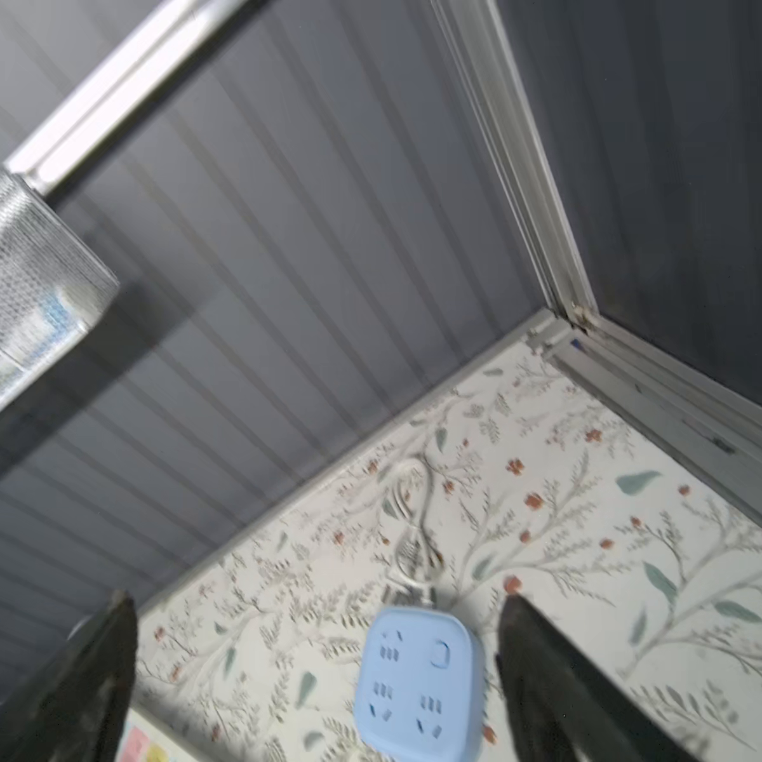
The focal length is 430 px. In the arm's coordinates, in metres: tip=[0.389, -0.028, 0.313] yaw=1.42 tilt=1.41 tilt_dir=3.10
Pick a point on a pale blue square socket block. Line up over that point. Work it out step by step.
Pale blue square socket block: at (420, 681)
Where the gripper would land: below the image
Error right in the image ≈ -0.093 m
Error up in the image ≈ 0.079 m
Image right, in the arm's axes = (cos(yaw), sin(yaw)) = (cos(1.42), sin(1.42)) = (0.150, 0.989)
Image up, in the arm's axes = (-sin(yaw), cos(yaw)) = (-0.989, 0.150)
Move = error right × image right + error up × image up = -0.093 × (0.150, 0.989) + 0.079 × (-0.989, 0.150) = (-0.092, -0.080) m
New position = tip + move = (0.389, -0.028) + (-0.092, -0.080) = (0.297, -0.108) m
Length of the move = √((-0.092)² + (-0.080)²) = 0.122 m
Already lined up (within 0.02 m)? 0.122 ≥ 0.02, so no
